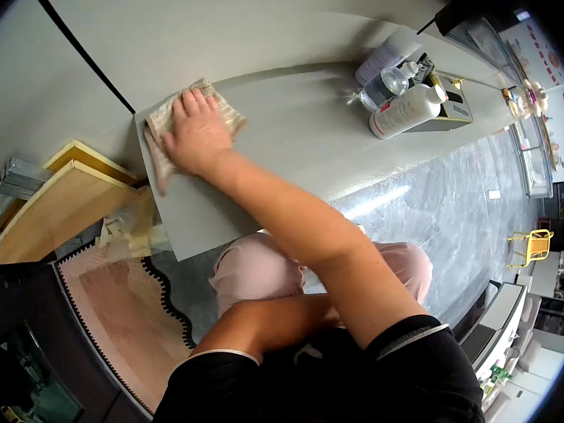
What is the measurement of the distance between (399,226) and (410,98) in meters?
0.81

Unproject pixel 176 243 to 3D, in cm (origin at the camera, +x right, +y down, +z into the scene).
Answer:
(-16.8, 5.2, 31.7)

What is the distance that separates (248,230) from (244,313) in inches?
5.17

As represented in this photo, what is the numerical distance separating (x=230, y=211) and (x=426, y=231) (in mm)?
1139

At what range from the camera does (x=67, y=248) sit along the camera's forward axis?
55.0 centimetres

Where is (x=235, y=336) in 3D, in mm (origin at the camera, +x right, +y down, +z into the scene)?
(-51, 143, 215)

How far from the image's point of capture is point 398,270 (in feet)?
1.20

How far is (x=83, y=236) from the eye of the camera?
60.0cm

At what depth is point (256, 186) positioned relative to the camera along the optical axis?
0.27 m

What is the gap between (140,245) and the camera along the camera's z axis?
1.993 feet

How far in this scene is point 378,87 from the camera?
37.6 centimetres

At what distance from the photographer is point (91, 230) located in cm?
60.8

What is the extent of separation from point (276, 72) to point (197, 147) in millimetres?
246

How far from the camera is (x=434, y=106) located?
25.5cm

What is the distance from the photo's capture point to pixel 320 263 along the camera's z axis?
274 mm

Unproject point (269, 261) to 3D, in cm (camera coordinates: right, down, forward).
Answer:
(-1.7, 6.9, 29.5)
